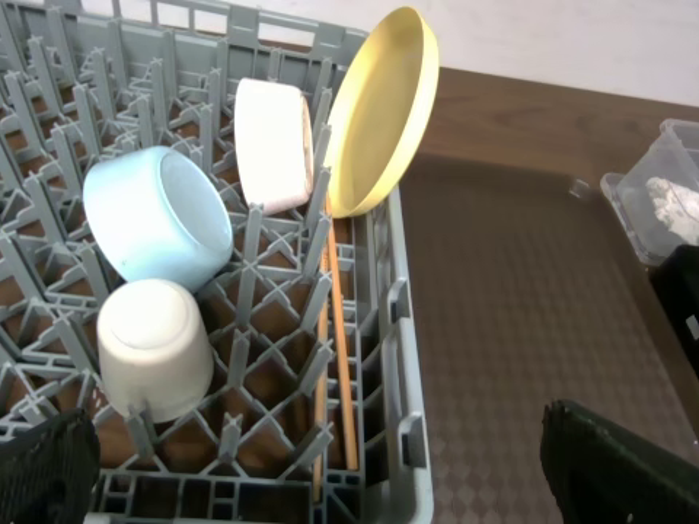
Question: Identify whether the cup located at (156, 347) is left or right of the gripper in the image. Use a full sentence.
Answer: Horizontally, the cup located at (156, 347) is offset from the gripper to the left.

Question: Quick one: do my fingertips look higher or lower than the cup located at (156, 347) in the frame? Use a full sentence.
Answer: The fingertips are lower in the frame.

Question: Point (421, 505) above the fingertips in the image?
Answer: No.

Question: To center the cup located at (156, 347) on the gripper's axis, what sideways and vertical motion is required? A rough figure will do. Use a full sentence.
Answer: Aligning the claw with the cup located at (156, 347) in the end effector's frame takes 3in left and 3in down.

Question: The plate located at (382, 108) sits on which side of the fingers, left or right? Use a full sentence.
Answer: Relative to my fingers, the plate located at (382, 108) is on my right.

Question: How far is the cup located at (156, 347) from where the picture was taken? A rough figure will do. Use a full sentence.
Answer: From where the picture was taken, the cup located at (156, 347) is about 10in away.

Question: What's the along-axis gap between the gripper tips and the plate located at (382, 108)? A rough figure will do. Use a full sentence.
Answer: The plate located at (382, 108) lies ahead of the gripper tips, along the gripper axis, by 15in.

